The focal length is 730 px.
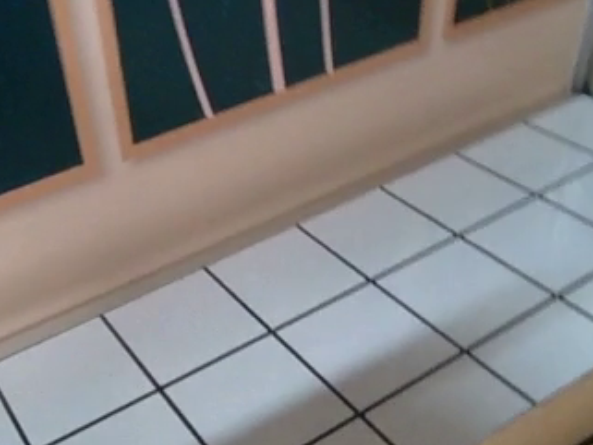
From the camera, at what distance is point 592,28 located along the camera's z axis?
2.906 ft

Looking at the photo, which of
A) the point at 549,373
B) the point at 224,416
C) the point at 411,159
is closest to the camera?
the point at 224,416

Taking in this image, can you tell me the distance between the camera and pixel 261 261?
63.3cm

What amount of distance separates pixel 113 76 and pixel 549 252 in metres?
0.383

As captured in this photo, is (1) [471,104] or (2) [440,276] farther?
(1) [471,104]

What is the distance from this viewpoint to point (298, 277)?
61.5cm

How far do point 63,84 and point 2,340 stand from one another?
209mm

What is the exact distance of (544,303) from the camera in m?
0.592

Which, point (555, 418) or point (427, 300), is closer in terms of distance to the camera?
point (555, 418)

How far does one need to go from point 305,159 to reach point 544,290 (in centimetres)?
23.8

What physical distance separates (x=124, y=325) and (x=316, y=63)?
0.283m

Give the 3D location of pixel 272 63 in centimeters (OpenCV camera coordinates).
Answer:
(-2.2, -13.2, 62.7)

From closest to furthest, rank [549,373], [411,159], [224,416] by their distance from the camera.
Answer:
[224,416]
[549,373]
[411,159]

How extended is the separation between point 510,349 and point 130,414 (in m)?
0.278

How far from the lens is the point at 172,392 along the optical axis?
0.511 meters

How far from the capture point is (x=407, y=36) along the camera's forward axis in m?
0.715

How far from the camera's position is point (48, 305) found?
586 millimetres

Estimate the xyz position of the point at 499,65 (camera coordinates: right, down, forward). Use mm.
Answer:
(210, -164, 823)

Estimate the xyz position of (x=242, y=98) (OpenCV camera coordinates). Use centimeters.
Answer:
(-4.7, -10.3, 62.4)

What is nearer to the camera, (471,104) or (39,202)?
(39,202)

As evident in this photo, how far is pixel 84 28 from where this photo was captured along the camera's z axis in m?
0.505

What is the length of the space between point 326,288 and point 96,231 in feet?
0.634

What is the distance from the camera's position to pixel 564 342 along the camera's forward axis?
558 mm
